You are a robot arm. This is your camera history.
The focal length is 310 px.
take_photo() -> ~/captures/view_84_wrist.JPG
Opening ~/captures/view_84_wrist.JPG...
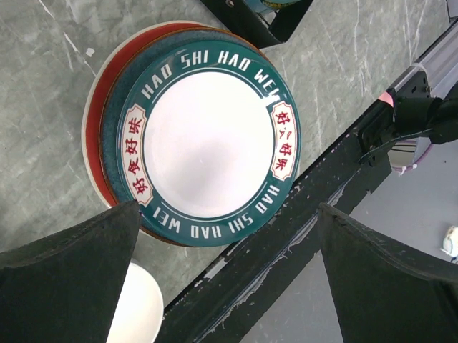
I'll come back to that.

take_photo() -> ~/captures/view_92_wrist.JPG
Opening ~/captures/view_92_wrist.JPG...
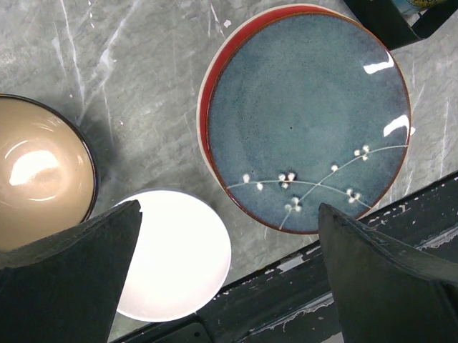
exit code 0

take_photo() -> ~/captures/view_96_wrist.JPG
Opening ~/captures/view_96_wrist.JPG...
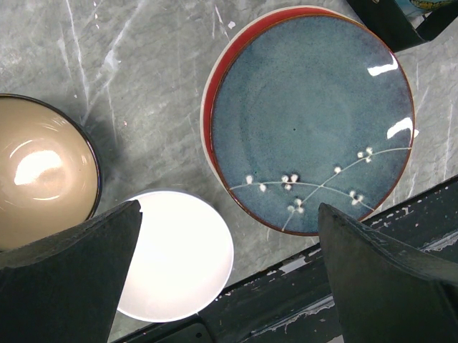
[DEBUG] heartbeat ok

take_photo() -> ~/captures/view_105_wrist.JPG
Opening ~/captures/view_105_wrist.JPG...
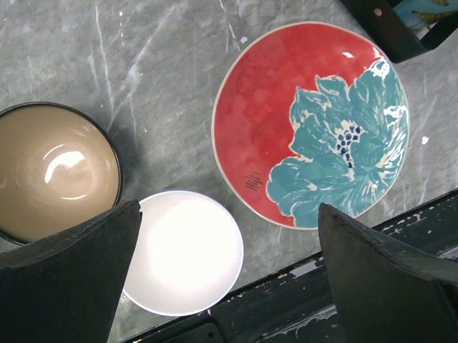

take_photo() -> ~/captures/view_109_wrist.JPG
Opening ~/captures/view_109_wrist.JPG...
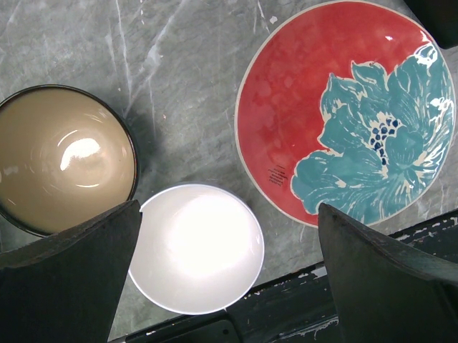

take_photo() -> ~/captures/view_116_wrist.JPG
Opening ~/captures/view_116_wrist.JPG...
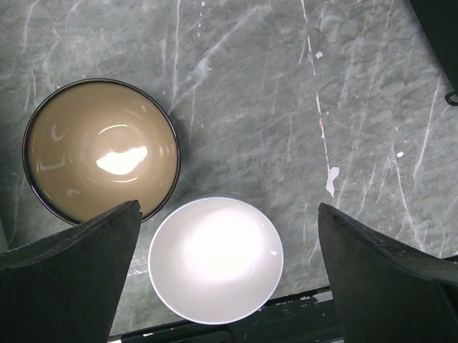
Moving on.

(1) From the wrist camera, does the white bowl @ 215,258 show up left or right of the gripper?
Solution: From what I can see, left.
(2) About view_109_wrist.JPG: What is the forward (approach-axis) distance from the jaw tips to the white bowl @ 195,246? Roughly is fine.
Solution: I'd say 0.06m.
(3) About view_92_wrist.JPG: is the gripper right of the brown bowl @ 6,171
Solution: yep
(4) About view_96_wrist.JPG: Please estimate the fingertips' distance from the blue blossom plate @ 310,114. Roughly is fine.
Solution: Close to 0.20m.
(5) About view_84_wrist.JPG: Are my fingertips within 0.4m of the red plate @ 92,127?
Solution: yep
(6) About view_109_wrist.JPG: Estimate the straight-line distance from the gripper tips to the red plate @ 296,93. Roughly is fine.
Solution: 0.19m in a straight line.
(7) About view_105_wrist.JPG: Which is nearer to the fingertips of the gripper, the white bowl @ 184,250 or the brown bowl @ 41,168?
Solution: Looks like the white bowl.
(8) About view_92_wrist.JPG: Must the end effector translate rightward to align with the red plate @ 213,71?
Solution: nope
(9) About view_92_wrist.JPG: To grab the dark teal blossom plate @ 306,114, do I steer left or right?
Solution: The answer is right.
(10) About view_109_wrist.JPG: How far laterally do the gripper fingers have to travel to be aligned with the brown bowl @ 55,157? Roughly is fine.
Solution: 0.17m to the left, approximately.
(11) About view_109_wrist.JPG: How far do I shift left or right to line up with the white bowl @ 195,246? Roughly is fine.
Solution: Something like 0.04m to the left.
